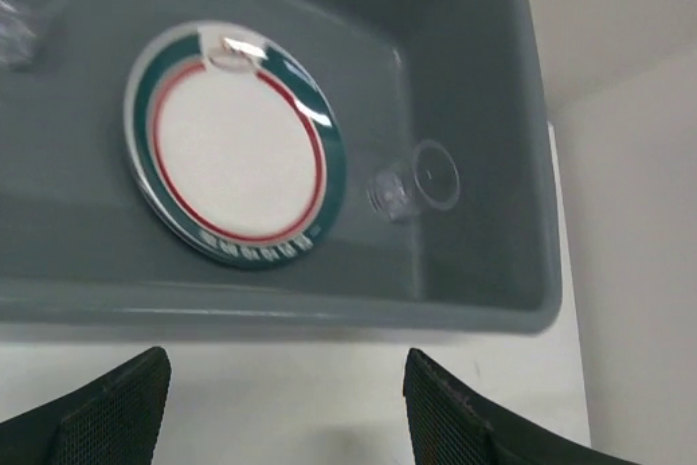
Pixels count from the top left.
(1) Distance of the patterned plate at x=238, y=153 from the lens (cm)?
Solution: It's 44.0 cm away.
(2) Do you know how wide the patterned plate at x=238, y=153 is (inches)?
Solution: That'd be about 7.9 in.
